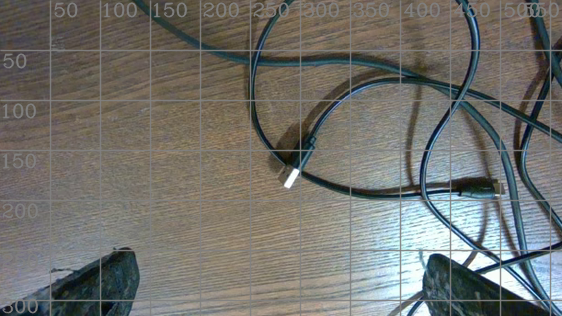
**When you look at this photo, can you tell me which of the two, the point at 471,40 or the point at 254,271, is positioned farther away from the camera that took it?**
the point at 254,271

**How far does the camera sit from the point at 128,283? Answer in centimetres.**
9.0 centimetres

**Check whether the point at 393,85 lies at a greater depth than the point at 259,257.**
no

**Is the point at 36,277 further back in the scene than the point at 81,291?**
yes

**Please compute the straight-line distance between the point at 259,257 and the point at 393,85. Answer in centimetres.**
14.5 centimetres

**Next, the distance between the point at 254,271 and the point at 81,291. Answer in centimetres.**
15.4 centimetres

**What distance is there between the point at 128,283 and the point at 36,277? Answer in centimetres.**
19.8 centimetres

